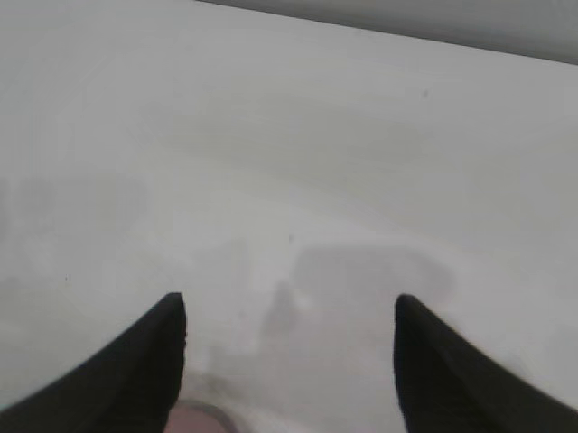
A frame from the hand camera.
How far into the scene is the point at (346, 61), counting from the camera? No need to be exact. 13 in.
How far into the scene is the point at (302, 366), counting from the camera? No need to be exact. 10 in.
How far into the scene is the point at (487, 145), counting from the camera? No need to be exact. 11 in.
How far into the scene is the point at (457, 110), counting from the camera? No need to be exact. 12 in.
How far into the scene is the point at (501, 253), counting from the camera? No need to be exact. 10 in.
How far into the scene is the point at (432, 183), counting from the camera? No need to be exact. 11 in.
